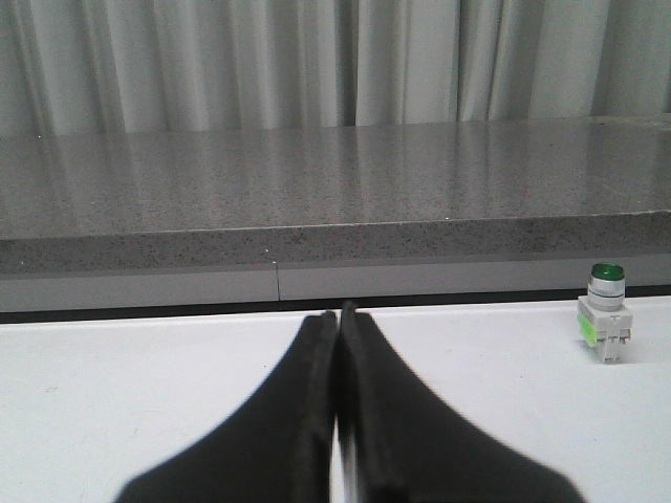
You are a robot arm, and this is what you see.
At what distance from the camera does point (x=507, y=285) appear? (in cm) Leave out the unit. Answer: 54.5
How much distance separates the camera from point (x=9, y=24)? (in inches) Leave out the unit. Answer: 41.3
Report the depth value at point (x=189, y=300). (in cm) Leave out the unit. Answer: 54.9
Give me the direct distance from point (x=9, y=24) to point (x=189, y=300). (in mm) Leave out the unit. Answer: 862
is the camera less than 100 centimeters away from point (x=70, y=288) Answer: yes
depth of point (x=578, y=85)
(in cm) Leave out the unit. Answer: 110.7
